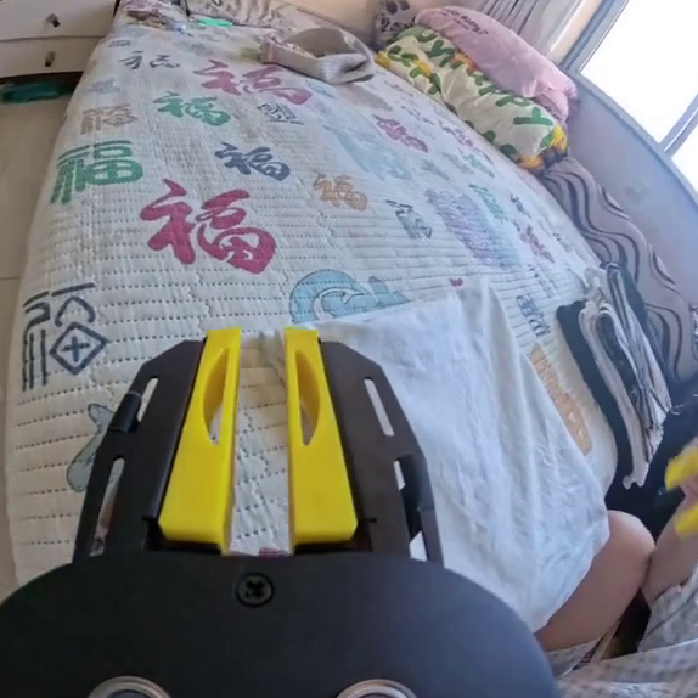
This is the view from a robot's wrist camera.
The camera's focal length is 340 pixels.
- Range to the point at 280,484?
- 19.5 cm
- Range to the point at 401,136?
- 65.9 cm
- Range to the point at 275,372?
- 23.3 cm
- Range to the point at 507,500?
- 29.4 cm
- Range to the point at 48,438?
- 14.2 cm
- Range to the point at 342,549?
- 6.5 cm
